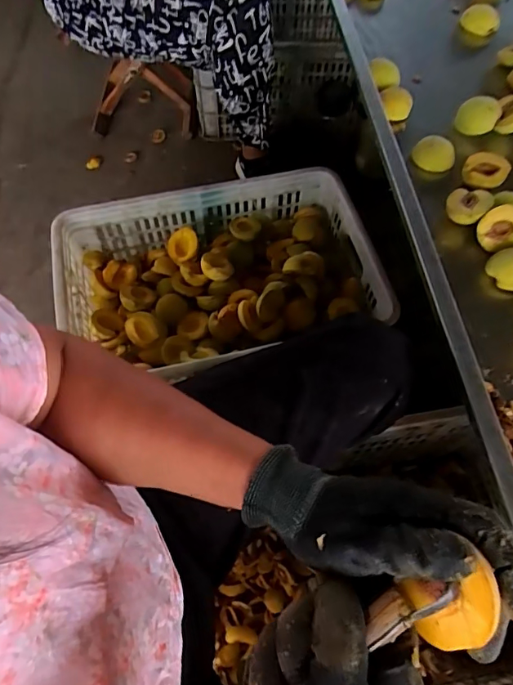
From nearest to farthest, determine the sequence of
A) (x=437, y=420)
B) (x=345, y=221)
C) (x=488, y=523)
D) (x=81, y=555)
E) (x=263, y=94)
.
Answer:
(x=488, y=523)
(x=81, y=555)
(x=437, y=420)
(x=345, y=221)
(x=263, y=94)

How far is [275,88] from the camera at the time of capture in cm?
114.0

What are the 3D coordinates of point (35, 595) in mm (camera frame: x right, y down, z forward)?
(-110, 126, 230)

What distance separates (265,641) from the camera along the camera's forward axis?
24.6cm

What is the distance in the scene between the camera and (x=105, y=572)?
1.000 feet

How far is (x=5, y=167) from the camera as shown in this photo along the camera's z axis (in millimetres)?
1195

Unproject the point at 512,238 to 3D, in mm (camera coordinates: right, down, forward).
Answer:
(324, -132, 584)

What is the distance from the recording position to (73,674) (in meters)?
0.264

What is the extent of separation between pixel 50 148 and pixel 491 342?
1.200m

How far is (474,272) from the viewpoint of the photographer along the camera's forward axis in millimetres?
607

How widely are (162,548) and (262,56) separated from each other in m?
0.845

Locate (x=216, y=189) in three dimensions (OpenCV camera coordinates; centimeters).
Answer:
(-7.2, -27.3, 82.3)

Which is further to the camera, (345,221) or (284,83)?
(284,83)

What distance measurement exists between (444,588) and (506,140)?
0.710m

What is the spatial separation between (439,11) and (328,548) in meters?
0.976

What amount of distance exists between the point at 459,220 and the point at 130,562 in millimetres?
546

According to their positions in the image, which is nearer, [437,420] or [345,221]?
[437,420]

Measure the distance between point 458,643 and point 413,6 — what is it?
40.35 inches

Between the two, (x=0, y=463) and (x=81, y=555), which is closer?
(x=0, y=463)

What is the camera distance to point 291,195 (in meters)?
0.882

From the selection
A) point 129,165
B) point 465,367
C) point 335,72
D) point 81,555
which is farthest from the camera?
point 129,165

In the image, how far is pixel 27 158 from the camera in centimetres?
120.3

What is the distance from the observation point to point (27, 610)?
225 mm
